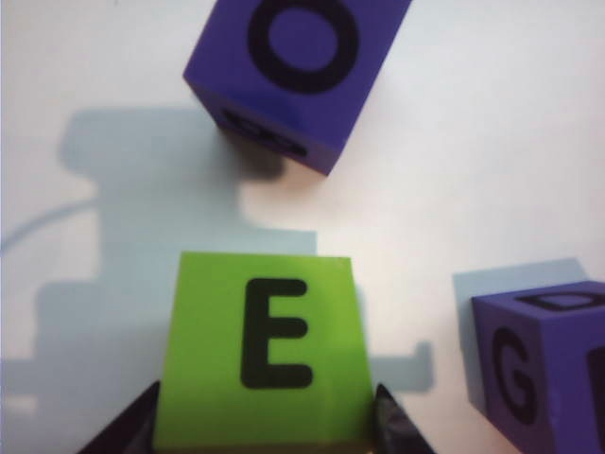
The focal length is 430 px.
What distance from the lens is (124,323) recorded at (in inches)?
6.73

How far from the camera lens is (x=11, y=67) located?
17.2cm

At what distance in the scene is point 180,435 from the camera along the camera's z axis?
8.5 cm

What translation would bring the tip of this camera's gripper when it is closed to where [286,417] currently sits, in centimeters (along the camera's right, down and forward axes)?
(0.4, 0.2, -0.4)

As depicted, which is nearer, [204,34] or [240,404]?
[240,404]

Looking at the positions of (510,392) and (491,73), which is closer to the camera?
(510,392)

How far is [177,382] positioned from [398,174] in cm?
11.9

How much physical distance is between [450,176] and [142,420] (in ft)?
0.464

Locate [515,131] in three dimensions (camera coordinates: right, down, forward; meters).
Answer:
(0.084, -0.039, 0.177)

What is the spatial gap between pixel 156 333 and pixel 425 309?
108mm

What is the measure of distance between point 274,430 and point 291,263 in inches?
1.53

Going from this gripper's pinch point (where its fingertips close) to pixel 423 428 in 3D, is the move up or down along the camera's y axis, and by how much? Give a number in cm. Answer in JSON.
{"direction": "down", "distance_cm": 4.3}

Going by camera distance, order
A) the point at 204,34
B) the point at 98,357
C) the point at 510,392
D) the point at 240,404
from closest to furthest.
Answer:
1. the point at 240,404
2. the point at 204,34
3. the point at 510,392
4. the point at 98,357

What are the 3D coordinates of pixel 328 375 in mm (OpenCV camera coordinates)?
(4, 33, 96)

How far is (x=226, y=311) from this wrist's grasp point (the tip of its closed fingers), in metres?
0.022

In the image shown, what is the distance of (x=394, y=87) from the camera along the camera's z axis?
17.6 cm

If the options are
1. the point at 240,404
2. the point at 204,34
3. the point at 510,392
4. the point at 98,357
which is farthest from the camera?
the point at 98,357

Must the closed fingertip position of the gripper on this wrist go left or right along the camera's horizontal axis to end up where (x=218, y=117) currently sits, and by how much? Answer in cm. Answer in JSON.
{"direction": "left", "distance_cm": 2.4}

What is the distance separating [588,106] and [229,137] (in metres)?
0.148

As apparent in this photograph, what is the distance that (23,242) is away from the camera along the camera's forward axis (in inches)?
6.71

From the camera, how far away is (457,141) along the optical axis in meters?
0.176

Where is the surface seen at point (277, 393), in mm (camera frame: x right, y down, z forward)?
(-7, 36, 93)

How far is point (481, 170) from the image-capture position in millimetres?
176

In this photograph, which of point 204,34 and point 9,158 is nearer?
point 204,34

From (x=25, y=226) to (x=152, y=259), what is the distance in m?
0.052

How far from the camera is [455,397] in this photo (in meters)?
0.174

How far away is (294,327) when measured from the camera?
10.1cm
